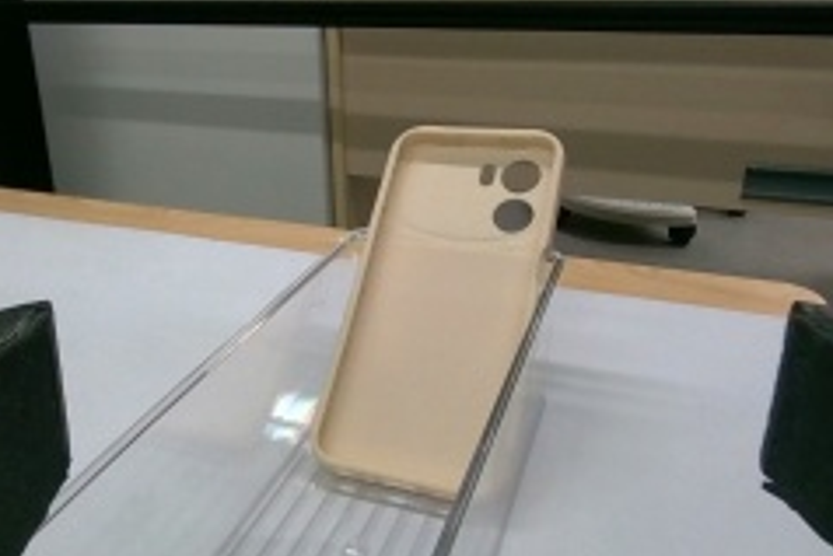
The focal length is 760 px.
the beige phone case at (446, 291) real width (cm):
7.6
depth of the beige phone case at (446, 291) (cm):
32.8
